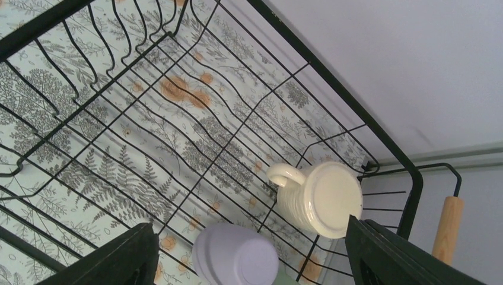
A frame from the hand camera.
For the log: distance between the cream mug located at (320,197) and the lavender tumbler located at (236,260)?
approx 5.6 inches
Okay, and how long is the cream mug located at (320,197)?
Maybe 4.8 inches.
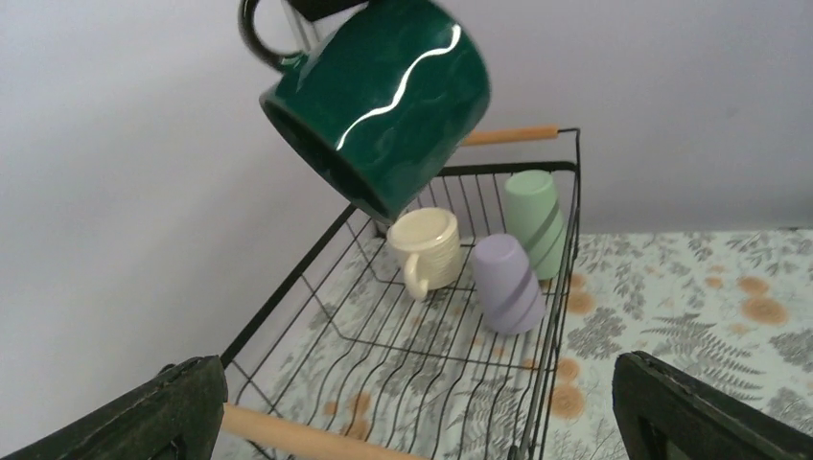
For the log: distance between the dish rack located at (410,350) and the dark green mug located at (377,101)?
approx 18.5 inches
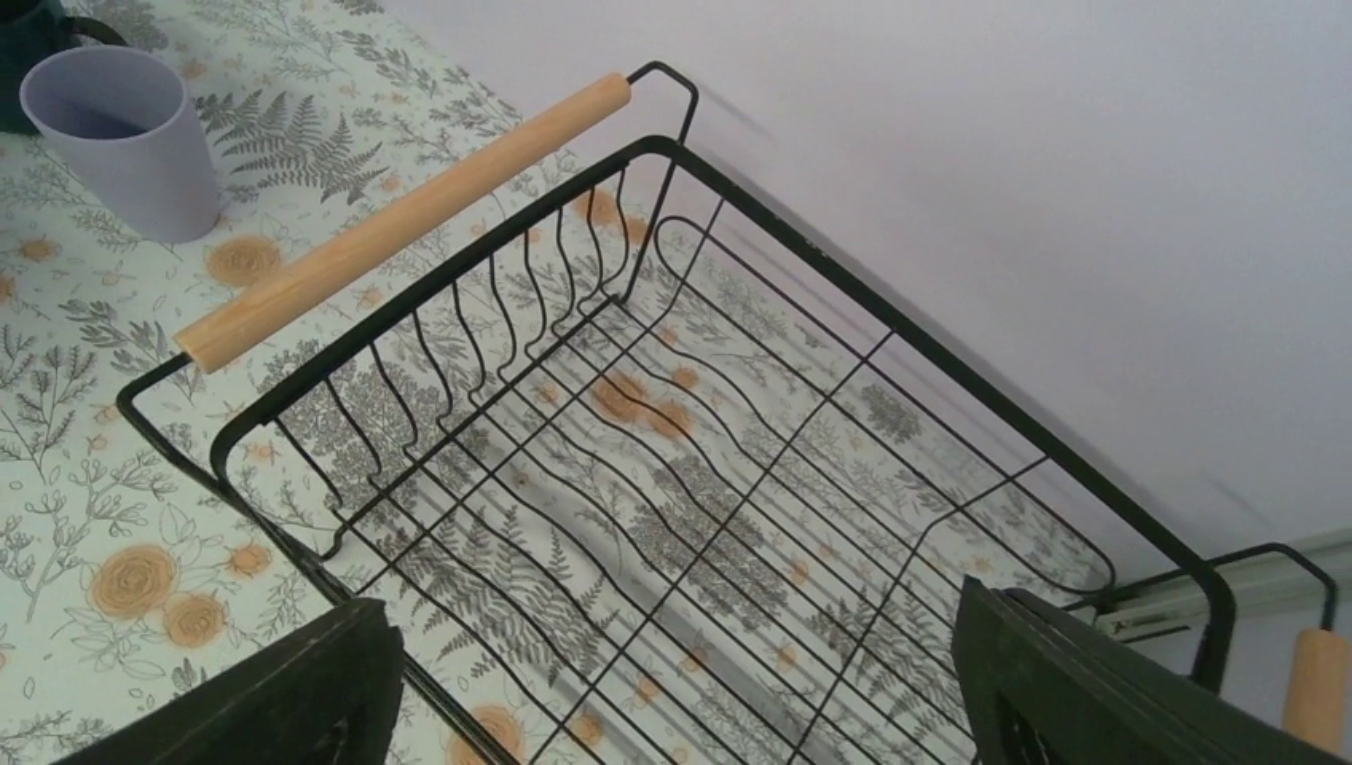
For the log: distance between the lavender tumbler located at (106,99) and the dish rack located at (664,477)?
approx 16.8 inches
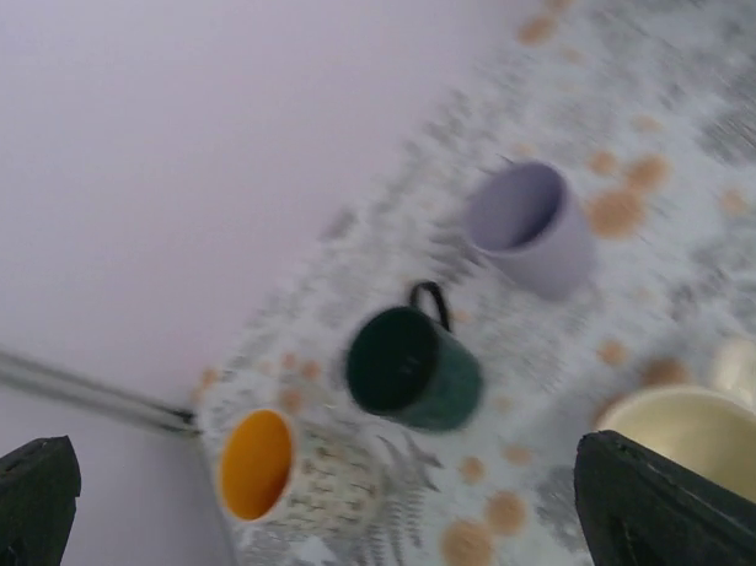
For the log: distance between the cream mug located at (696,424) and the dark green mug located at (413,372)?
approx 8.6 inches
